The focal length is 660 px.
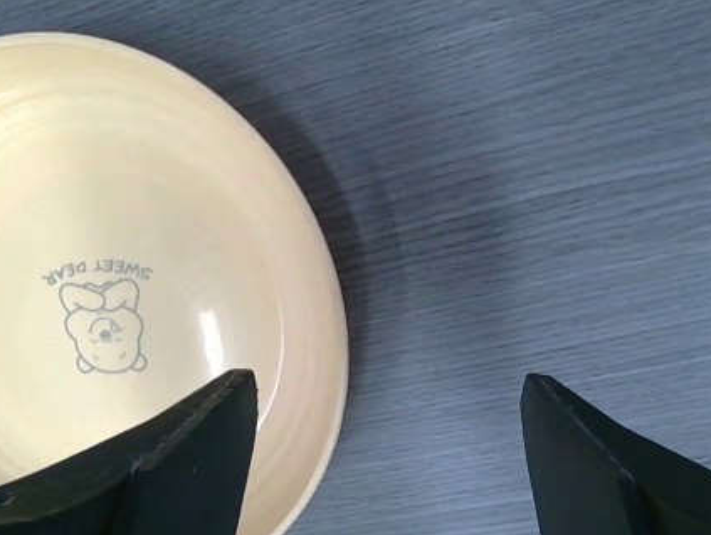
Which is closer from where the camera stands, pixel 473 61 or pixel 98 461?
pixel 98 461

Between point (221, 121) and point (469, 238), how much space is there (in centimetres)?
8.7

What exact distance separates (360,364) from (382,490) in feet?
0.162

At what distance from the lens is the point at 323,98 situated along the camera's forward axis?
0.732 ft

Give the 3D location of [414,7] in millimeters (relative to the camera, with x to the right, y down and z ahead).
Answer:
(19, -82, 212)

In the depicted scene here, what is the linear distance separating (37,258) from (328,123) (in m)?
0.116

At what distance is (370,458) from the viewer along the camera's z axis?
0.239m

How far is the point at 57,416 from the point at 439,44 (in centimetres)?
19.2

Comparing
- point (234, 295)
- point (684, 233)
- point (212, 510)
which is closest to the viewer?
point (212, 510)

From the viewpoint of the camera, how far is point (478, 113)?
21.2cm

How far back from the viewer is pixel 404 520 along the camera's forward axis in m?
0.240

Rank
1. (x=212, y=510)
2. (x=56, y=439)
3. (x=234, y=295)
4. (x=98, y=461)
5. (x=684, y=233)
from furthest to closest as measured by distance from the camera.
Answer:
(x=56, y=439) → (x=234, y=295) → (x=684, y=233) → (x=212, y=510) → (x=98, y=461)

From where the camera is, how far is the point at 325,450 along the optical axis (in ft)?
0.684

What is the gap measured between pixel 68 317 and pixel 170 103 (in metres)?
0.090

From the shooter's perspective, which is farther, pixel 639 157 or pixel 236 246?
pixel 236 246

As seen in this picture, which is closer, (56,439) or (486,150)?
(486,150)

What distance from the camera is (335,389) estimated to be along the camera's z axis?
207mm

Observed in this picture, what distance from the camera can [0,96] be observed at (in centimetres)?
22.8

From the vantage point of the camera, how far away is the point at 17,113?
23.0 centimetres

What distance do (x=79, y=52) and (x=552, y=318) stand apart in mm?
171

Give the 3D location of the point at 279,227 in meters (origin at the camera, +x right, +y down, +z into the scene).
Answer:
(-0.023, -0.012, 0.210)

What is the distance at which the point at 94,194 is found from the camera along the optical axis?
9.21 inches

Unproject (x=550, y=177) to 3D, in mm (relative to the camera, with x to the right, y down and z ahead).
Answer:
(63, -29, 209)
